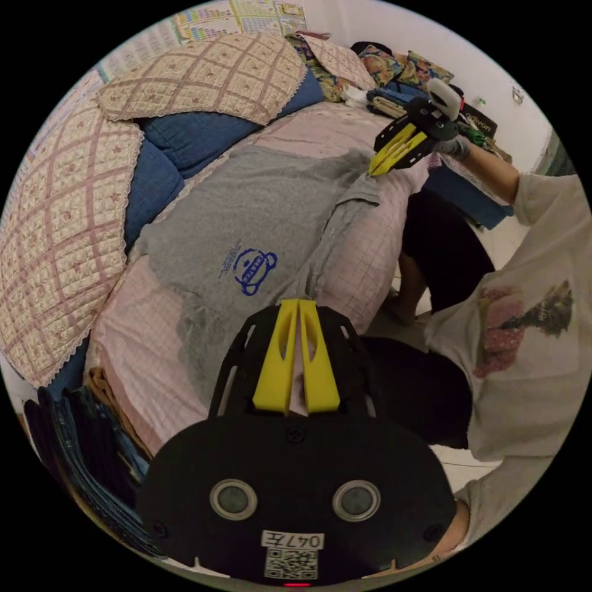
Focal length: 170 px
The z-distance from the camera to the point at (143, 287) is 38.5 cm.
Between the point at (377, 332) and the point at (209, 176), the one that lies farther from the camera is the point at (377, 332).
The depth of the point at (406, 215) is 44.6 cm.
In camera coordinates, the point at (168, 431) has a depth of 26.8 cm.
